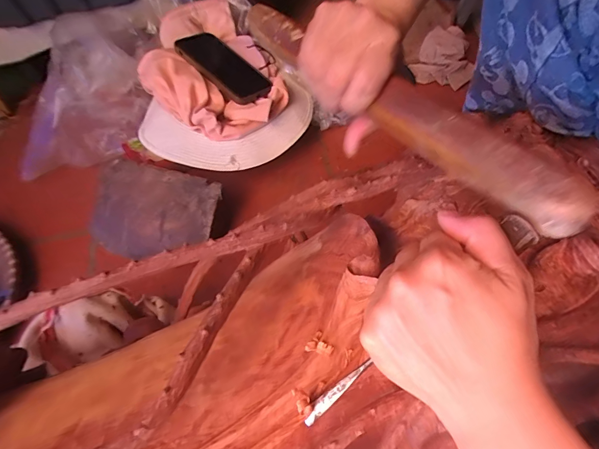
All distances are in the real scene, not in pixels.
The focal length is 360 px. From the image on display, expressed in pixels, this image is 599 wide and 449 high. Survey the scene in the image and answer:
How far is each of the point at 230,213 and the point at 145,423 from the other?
1.556 ft

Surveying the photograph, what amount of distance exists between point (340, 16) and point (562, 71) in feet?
0.567

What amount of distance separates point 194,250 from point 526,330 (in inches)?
7.56

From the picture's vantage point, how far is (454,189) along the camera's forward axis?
30.9 cm

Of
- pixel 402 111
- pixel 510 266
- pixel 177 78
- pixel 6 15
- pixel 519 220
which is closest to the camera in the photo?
pixel 510 266

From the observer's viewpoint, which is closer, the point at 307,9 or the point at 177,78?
the point at 177,78

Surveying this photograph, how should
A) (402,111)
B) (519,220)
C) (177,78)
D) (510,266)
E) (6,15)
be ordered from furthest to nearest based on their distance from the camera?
1. (6,15)
2. (177,78)
3. (402,111)
4. (519,220)
5. (510,266)

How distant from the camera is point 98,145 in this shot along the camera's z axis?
662 millimetres

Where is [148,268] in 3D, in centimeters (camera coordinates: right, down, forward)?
(-9.3, 2.7, 22.9)

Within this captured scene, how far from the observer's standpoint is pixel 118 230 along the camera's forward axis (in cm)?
56.3

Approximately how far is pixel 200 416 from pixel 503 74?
0.386 metres

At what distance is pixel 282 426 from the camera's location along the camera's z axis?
0.209 m

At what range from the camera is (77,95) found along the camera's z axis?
601 mm

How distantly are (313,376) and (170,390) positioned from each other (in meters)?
0.084

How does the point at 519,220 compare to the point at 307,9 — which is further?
the point at 307,9

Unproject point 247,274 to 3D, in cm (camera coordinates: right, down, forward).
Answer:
(-3.2, 3.1, 22.7)

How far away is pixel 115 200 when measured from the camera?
56.9cm

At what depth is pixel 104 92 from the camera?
62.5 cm

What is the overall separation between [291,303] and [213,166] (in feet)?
1.182

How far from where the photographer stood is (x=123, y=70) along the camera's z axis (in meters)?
0.621

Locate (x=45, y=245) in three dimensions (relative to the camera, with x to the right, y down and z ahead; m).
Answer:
(-0.401, 0.034, 0.597)

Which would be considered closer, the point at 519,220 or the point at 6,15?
the point at 519,220

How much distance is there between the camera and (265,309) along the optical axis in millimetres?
252
